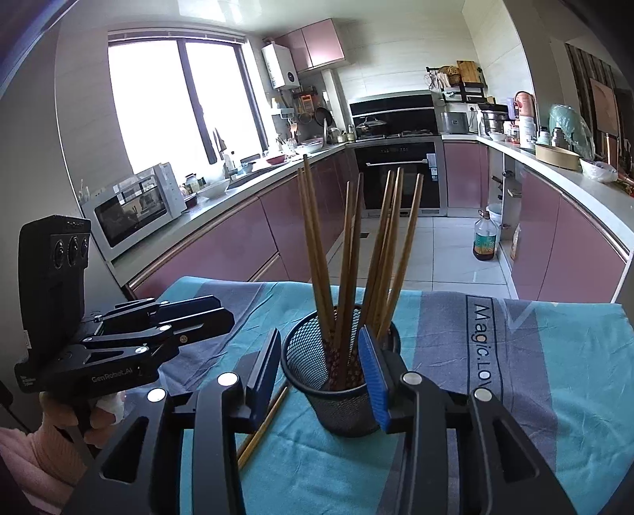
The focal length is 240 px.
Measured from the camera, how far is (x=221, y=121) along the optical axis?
1.61 meters

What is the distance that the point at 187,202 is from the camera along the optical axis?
1.02 metres

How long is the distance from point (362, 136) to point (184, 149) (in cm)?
164.7

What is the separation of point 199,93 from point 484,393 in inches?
85.51

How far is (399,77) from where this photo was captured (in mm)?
1838

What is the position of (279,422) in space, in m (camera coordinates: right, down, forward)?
(-0.040, 0.155, 0.217)

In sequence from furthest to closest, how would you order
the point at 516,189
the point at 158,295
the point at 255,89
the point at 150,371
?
1. the point at 255,89
2. the point at 516,189
3. the point at 158,295
4. the point at 150,371

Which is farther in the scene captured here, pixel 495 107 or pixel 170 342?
pixel 495 107

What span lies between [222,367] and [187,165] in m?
1.60

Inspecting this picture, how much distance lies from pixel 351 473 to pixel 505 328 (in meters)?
0.23

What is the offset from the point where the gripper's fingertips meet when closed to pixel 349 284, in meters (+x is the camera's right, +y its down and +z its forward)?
(0.024, -0.028, 0.070)

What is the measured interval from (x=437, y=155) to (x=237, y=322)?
2.15 metres

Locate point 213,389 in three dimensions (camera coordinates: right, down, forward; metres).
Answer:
(-0.034, 0.037, 0.067)

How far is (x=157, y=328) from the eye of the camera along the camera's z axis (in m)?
0.12

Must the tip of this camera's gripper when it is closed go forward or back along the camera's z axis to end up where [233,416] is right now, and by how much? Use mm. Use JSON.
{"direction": "back", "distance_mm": 68}

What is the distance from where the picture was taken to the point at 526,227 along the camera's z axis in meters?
0.86

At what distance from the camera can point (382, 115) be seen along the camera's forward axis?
2.04m

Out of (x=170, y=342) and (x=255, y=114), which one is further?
(x=255, y=114)

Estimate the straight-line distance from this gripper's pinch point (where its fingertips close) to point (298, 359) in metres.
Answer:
0.07

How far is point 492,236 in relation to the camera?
1.32 metres

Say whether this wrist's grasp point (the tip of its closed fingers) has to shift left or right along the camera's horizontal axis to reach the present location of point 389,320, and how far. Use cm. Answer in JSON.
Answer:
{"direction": "right", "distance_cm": 5.1}

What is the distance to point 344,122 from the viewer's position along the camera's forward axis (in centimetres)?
234.2

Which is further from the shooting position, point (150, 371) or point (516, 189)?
point (516, 189)

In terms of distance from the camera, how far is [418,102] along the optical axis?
6.091 feet

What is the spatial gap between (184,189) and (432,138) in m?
1.96

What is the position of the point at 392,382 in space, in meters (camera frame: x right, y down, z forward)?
(0.026, 0.038, 0.076)

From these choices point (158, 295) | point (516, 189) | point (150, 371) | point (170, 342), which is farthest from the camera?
point (516, 189)
